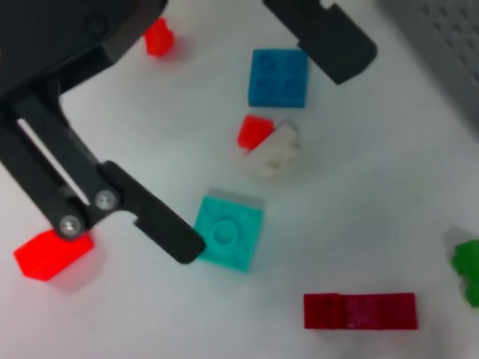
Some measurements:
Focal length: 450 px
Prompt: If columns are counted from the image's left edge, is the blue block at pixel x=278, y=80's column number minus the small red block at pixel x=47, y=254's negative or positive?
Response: Positive

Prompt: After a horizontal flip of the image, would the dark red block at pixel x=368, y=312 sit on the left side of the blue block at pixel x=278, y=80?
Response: Yes

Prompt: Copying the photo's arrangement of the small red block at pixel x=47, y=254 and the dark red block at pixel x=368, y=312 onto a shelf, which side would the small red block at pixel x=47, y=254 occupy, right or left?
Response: Left

